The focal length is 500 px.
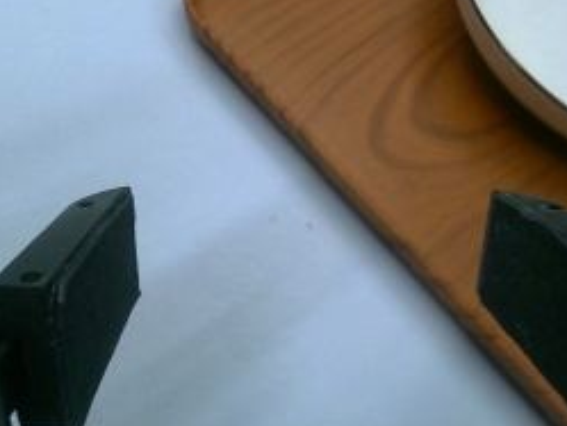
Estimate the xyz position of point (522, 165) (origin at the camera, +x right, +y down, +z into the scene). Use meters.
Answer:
(0.101, -0.020, 0.214)

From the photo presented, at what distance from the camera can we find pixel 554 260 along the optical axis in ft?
0.272

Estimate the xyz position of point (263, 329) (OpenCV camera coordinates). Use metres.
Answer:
(-0.007, 0.038, 0.161)

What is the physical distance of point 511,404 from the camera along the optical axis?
16.7 centimetres

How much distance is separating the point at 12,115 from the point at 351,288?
137 mm

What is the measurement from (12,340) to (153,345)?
0.087 m

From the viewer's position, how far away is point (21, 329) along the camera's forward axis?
66 mm

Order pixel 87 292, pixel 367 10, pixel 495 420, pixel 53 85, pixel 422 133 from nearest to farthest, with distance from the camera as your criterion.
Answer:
pixel 87 292 → pixel 495 420 → pixel 53 85 → pixel 422 133 → pixel 367 10

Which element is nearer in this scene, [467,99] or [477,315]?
[477,315]

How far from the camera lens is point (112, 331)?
8.7 centimetres

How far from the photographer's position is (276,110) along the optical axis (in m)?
0.192

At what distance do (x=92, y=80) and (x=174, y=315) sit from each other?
0.324 feet

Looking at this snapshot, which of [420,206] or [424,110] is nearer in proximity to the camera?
[420,206]

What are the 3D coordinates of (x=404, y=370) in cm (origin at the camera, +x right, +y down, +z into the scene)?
(3.9, 5.2, 16.4)

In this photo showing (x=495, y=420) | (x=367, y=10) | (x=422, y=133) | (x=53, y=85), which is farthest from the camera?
(x=367, y=10)

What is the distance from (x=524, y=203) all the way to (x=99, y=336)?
7.9 cm

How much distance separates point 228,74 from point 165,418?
0.133 metres

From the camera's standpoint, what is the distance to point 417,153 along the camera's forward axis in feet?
0.667

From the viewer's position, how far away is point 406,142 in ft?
0.672

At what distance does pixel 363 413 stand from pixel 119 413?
7.4 cm

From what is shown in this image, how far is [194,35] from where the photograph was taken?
21.0cm

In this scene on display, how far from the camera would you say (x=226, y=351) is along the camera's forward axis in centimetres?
15.5

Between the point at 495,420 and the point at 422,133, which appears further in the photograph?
the point at 422,133
